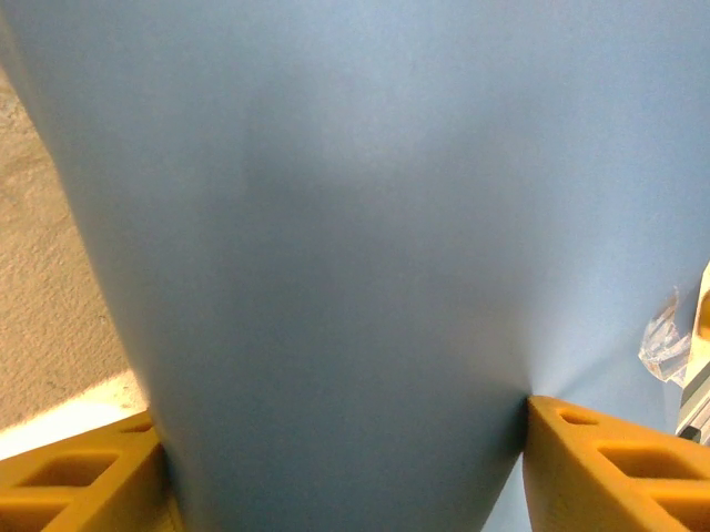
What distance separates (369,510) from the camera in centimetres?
7.6

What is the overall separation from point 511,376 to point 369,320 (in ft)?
0.116

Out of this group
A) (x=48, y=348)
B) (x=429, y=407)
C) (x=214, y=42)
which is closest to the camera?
(x=214, y=42)

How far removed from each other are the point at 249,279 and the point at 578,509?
0.063 meters

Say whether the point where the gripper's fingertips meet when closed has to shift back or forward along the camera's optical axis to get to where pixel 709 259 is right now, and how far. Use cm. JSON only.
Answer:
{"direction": "forward", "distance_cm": 2.4}

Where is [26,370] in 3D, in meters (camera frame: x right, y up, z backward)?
(-0.072, -0.024, -0.094)

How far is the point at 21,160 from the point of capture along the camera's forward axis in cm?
8.6

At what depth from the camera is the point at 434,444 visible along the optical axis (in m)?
0.077

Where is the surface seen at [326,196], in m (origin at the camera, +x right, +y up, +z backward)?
(-0.003, 0.009, -0.061)

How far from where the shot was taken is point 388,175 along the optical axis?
63 millimetres

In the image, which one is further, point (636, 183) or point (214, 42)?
point (636, 183)

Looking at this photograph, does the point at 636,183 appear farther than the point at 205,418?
Yes

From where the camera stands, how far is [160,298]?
6.1cm

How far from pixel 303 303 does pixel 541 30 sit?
0.186 feet

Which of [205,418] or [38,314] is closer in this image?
[205,418]

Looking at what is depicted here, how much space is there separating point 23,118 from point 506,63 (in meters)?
0.091

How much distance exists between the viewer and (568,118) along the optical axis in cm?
7.4

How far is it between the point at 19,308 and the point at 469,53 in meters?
0.101

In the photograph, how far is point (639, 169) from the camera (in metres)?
0.088

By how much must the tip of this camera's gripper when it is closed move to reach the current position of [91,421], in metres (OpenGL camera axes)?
(-0.064, -0.004, -0.011)

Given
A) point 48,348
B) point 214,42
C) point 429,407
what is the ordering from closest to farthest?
1. point 214,42
2. point 429,407
3. point 48,348

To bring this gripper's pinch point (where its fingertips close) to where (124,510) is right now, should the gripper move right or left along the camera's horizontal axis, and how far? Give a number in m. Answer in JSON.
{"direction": "left", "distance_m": 0.035}

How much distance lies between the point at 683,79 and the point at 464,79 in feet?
0.180

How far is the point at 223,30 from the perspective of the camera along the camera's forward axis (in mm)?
53

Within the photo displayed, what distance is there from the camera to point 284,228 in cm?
6.0

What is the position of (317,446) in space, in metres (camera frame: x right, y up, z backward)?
(-0.005, -0.029, -0.069)

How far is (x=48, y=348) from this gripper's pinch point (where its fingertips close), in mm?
70
